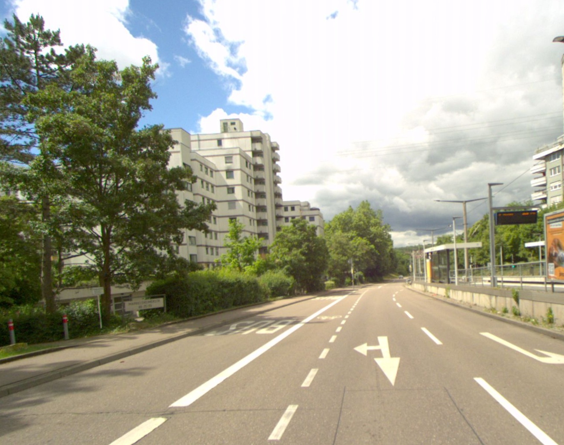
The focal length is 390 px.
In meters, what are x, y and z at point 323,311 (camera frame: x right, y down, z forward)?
(2.18, 4.57, 19.71)

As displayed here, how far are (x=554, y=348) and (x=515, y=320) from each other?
13.1ft

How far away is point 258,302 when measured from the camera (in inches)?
1051

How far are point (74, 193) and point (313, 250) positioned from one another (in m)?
24.1

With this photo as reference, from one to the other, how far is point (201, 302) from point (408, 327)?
9.80 meters

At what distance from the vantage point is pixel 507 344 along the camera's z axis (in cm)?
807

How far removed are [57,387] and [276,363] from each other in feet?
12.4

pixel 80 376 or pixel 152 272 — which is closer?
pixel 80 376

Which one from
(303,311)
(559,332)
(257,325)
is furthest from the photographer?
(303,311)

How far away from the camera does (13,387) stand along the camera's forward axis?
7.25 meters

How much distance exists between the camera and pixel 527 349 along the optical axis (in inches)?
286

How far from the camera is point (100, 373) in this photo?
27.9ft

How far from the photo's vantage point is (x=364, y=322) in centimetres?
1393

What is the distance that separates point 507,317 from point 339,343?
6612 mm

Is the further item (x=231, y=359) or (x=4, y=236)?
(x=4, y=236)

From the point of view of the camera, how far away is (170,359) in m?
9.41

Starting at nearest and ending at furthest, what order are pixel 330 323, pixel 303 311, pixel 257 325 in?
1. pixel 330 323
2. pixel 257 325
3. pixel 303 311

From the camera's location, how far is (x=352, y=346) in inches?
365

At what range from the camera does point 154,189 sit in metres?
16.6

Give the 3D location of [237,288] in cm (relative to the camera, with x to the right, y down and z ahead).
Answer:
(-228, 378, 2286)

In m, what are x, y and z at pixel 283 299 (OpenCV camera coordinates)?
(0.33, 6.08, 30.72)

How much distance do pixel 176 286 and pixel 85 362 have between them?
8217mm
